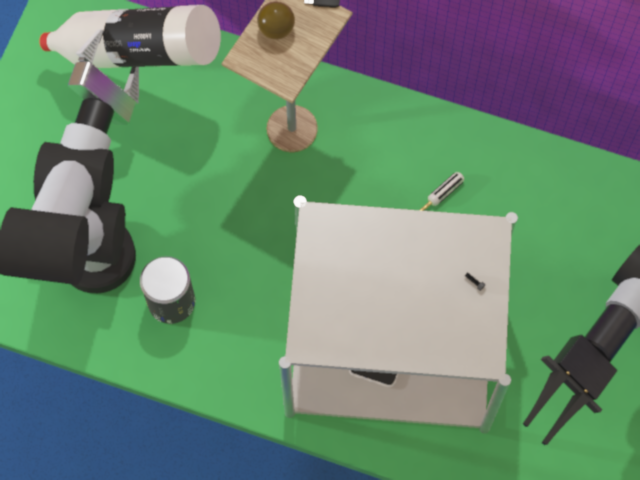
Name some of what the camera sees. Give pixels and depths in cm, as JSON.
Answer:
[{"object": "ball", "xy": [276, 20], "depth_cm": 209.6}, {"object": "screwdriver", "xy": [444, 190], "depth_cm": 237.8}]

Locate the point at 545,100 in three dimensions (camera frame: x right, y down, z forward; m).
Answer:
(0.405, -0.250, 2.714)

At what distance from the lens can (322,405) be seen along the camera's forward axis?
7.433 feet

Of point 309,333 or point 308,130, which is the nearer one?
point 309,333

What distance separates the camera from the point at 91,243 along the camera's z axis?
212.7 centimetres

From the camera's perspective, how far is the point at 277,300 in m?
2.336

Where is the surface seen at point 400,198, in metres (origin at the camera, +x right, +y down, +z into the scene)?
(0.127, -0.066, 2.395)

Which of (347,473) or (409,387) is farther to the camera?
(347,473)

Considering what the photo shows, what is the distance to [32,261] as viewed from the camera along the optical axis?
1.952m

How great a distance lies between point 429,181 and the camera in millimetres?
2405

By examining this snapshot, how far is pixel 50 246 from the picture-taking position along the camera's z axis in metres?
1.946

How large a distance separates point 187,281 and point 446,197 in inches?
17.59

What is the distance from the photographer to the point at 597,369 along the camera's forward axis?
1.970 m

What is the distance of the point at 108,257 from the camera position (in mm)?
2217

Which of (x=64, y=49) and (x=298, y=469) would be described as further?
(x=298, y=469)

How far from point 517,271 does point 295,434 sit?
0.430m

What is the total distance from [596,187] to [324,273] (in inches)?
22.33

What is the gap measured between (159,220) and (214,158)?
13.6 centimetres
